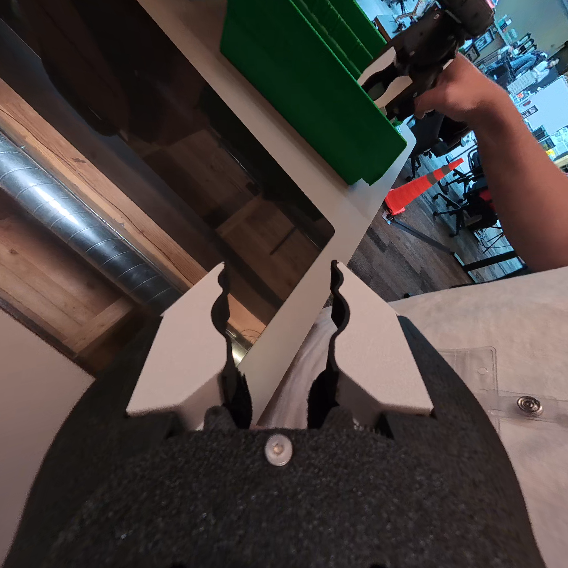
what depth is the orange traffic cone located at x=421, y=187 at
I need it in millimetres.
2351 mm
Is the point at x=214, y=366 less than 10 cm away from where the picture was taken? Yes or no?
Yes
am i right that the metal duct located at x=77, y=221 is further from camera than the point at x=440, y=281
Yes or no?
No
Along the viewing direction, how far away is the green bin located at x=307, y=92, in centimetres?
31.7 cm
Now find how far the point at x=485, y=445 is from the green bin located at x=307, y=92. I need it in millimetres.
392 mm
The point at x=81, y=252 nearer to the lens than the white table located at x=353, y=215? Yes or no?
Yes
